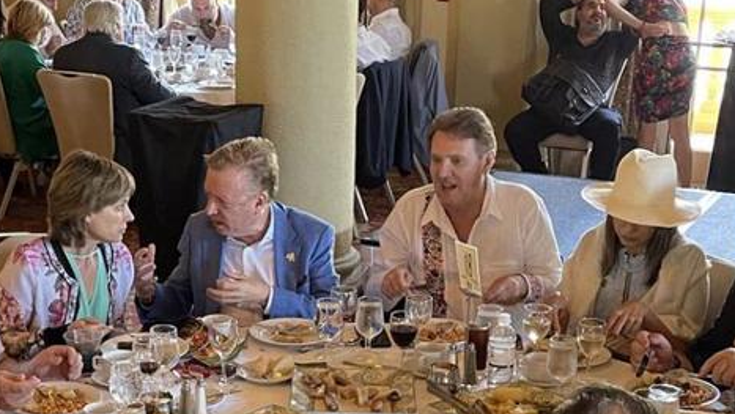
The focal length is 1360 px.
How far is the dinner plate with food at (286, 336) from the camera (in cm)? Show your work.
Endpoints: (249, 336), (323, 336)
Actual size ≈ 20.0 cm
Apparent size = 323 - 249 = 74 px
Distance from the camera = focal length * actual size / apparent size = 1360 * 20.0 / 74 = 367.6 cm
